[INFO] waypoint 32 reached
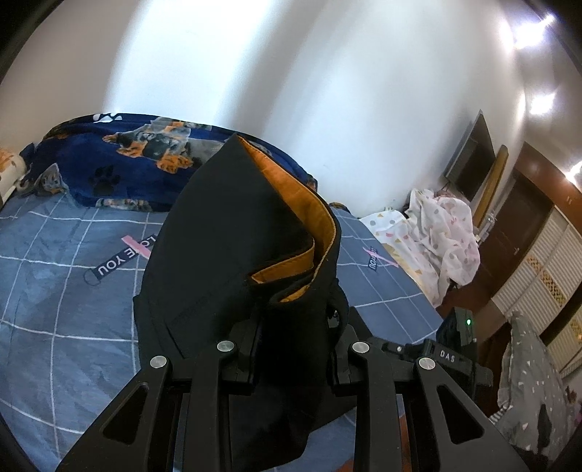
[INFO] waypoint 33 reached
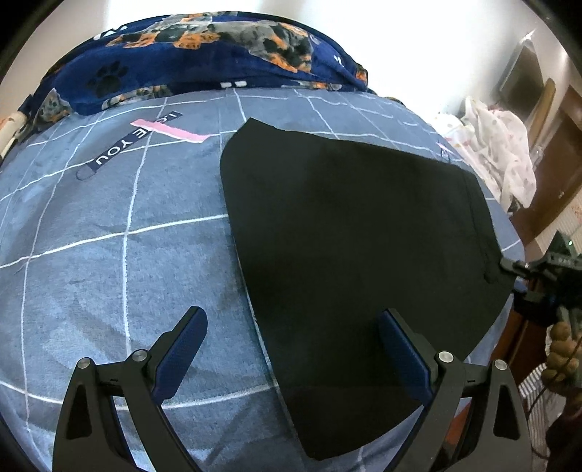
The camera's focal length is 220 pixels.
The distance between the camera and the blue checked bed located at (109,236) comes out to thirteen centimetres.
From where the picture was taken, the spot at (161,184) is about seventeen centimetres away.
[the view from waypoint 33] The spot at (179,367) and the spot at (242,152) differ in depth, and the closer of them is the spot at (179,367).
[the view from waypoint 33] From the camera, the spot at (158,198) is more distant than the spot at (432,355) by nine centimetres.
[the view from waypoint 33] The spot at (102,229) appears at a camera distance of thirteen centimetres.
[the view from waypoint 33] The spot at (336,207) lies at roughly seventeen centimetres from the camera.
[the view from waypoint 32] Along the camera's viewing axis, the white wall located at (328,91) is fifty-nine centimetres out.
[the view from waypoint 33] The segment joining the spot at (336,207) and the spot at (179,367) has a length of fifteen centimetres.
